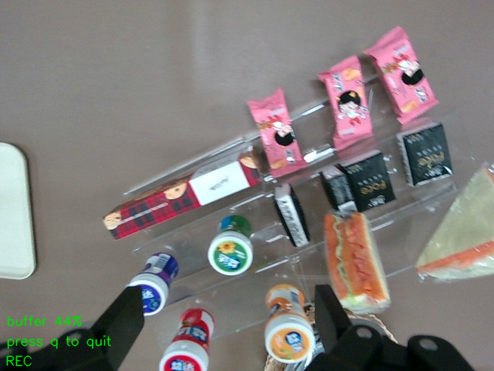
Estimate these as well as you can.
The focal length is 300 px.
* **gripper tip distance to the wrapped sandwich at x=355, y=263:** 20cm
